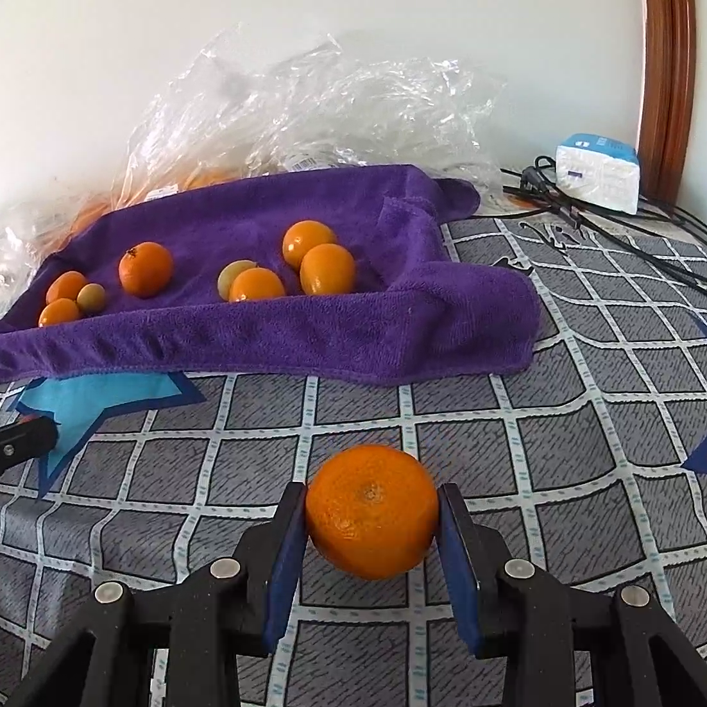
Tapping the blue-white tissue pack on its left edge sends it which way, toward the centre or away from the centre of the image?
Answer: away from the centre
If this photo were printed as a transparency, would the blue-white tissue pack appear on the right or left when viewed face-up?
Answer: right
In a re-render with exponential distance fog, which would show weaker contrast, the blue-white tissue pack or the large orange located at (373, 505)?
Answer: the blue-white tissue pack
